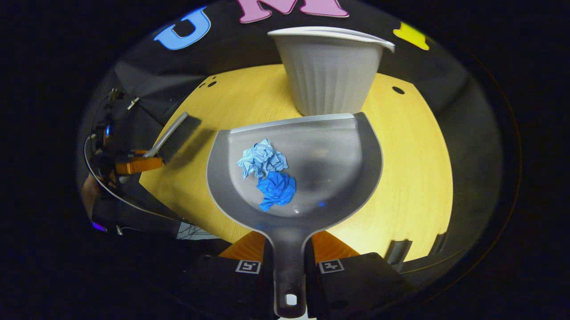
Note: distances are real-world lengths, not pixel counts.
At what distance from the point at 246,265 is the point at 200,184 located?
20.2 cm

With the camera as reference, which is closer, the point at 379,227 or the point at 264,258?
the point at 264,258

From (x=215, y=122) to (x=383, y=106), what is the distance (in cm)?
35.1

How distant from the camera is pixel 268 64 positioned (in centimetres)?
35.4

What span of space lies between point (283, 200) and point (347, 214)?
7.0cm

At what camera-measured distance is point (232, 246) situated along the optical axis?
0.288ft

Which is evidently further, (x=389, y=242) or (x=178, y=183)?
(x=178, y=183)

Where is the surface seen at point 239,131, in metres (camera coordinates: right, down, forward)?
(-0.061, -0.048, 0.177)

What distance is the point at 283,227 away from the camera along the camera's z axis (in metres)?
0.12

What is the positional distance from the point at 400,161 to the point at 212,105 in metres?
0.43

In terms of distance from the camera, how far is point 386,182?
163 mm

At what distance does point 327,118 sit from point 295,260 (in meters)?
0.17

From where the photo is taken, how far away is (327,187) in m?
0.15

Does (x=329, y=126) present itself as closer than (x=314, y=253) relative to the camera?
No

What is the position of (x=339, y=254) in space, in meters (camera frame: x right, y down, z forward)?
(0.037, 0.072, 0.075)

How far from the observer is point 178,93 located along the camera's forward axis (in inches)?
14.37

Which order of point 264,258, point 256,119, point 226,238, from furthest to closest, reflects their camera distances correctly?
1. point 256,119
2. point 226,238
3. point 264,258

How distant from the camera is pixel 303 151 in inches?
6.46

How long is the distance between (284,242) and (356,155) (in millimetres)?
127

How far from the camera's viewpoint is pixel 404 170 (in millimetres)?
161

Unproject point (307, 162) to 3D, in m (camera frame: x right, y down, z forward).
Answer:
(0.024, -0.001, 0.160)

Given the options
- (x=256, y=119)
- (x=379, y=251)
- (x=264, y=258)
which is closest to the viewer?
(x=264, y=258)

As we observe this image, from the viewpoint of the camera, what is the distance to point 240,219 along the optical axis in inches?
4.79
